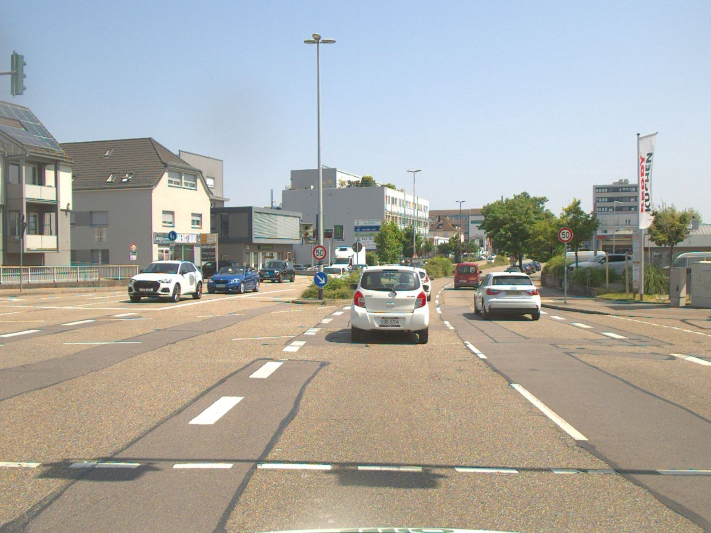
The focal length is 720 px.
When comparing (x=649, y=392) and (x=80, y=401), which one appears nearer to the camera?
(x=80, y=401)

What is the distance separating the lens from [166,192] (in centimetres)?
6350

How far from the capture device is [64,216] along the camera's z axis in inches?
2022

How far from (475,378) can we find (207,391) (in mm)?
3743

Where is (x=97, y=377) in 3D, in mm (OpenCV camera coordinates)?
(-3496, 1433, 9757)

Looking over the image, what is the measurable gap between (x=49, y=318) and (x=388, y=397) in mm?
14118

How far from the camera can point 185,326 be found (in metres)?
17.7

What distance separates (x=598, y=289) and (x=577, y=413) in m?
29.0

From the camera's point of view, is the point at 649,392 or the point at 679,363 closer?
the point at 649,392

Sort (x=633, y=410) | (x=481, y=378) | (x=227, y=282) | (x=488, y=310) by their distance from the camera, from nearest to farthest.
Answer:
(x=633, y=410) → (x=481, y=378) → (x=488, y=310) → (x=227, y=282)

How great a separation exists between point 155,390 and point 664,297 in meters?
26.9

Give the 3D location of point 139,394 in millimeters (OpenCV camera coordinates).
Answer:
(-2546, 1440, 8471)

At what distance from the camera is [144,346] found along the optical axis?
1341cm

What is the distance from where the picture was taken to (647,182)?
32.2 m

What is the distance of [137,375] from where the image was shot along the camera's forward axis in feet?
32.6

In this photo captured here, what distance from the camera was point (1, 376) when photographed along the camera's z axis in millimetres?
9640

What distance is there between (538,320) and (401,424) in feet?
49.3

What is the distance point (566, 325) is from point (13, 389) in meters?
14.6

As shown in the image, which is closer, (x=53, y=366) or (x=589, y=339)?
(x=53, y=366)

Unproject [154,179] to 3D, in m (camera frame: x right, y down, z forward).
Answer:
(-17.36, -7.16, 62.16)

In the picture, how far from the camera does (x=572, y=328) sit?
60.5 ft

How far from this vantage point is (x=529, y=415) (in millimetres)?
7636

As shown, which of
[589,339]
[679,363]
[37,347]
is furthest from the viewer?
[589,339]
